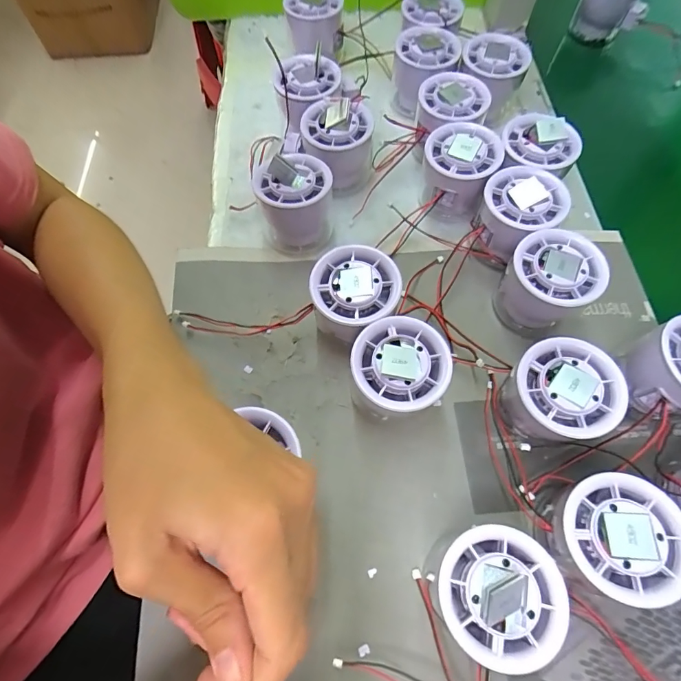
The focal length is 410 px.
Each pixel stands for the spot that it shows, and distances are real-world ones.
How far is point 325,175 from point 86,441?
29.3 cm

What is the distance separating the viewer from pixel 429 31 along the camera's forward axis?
380mm

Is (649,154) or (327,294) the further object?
(649,154)

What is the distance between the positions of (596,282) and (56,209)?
37.1 cm

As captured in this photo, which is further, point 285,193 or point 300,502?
point 285,193

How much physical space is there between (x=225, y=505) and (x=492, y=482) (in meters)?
0.19

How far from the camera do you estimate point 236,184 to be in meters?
0.37

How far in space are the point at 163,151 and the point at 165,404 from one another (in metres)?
2.28

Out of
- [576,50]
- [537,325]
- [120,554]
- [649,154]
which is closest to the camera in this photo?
[120,554]

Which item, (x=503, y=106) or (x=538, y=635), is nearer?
(x=538, y=635)

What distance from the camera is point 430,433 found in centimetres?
27.3

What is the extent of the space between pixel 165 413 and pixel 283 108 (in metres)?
0.34

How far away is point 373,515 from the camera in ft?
0.83

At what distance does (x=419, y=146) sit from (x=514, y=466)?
0.28 meters

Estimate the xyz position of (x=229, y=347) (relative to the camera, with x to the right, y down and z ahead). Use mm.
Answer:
(-81, 5, 301)

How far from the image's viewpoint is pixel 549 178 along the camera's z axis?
29.3 centimetres

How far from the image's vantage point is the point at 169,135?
202.1 centimetres

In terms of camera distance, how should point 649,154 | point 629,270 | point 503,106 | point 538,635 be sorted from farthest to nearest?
point 649,154
point 503,106
point 629,270
point 538,635

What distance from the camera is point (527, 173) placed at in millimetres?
297

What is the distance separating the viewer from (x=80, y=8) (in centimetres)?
157.6

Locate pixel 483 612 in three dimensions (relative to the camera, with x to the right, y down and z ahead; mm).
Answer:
(65, 123, 187)

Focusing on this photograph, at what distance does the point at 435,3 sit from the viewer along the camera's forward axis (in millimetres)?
392

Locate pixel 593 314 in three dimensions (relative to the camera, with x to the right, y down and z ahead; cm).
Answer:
(19.1, -2.0, 31.2)
